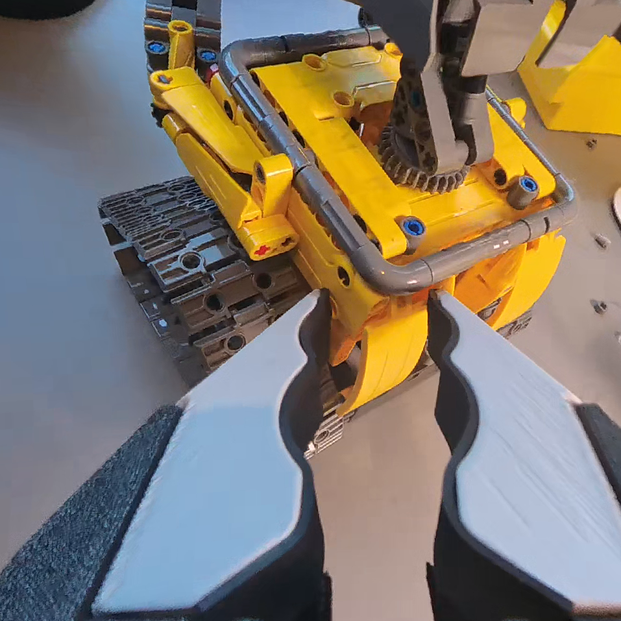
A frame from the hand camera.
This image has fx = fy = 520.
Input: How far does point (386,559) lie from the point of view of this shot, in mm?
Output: 203 millimetres
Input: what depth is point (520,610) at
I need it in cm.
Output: 6.0 centimetres
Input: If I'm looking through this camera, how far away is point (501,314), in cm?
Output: 17.8 centimetres
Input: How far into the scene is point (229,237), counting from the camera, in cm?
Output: 17.8 centimetres
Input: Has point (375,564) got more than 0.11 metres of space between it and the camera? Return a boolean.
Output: true
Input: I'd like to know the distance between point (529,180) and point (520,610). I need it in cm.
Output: 12.7 centimetres
